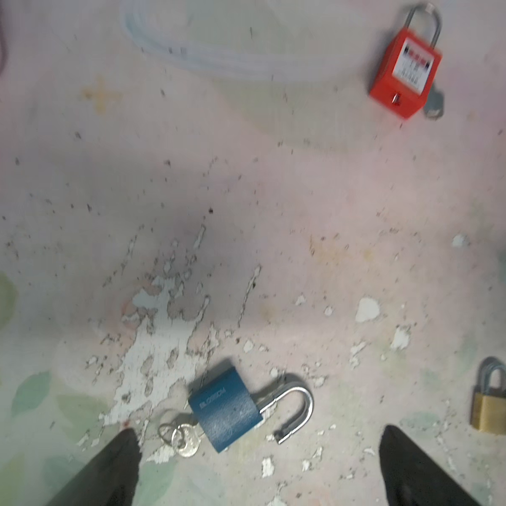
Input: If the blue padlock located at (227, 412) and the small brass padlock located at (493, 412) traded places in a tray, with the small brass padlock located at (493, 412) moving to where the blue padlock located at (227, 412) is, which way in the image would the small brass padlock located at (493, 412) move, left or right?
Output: left
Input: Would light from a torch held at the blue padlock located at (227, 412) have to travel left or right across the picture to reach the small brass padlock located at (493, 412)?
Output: right
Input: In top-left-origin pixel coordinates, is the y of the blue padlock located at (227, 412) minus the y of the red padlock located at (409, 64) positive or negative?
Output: positive
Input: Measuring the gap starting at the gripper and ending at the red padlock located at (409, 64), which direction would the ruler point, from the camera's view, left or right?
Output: right
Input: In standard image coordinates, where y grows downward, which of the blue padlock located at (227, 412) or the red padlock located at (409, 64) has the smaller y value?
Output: the red padlock
